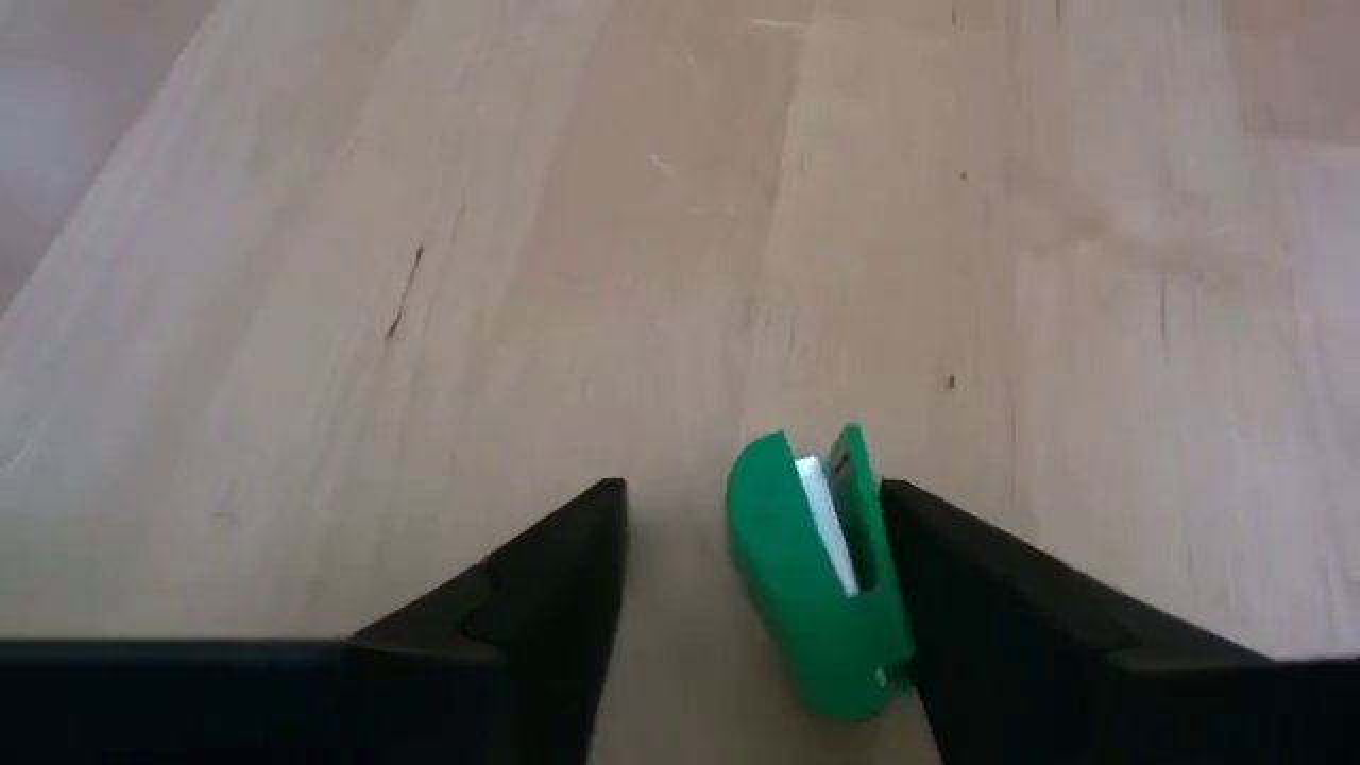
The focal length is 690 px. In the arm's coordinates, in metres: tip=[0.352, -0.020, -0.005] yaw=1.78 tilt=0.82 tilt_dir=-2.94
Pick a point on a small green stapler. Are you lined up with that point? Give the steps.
Small green stapler: at (814, 572)
Where the gripper would land if lowered straight down: (749, 509)
Gap right in the picture ≈ 0.007 m
Gap up in the picture ≈ -0.013 m
Picture right, in the arm's axes = (cos(yaw), sin(yaw)) = (cos(1.78), sin(1.78)) = (-0.208, 0.978)
Picture up, in the arm's axes = (-sin(yaw), cos(yaw)) = (-0.978, -0.208)
Move = gap right × picture right + gap up × picture up = 0.007 × (-0.208, 0.978) + (-0.013) × (-0.978, -0.208) = (0.011, 0.010) m
Target = tip + move = (0.352, -0.020) + (0.011, 0.010) = (0.363, -0.010) m
Distance to move = √(0.011² + 0.010²) = 0.015 m
Lined up (within 0.02 m)? 0.015 < 0.02, so yes
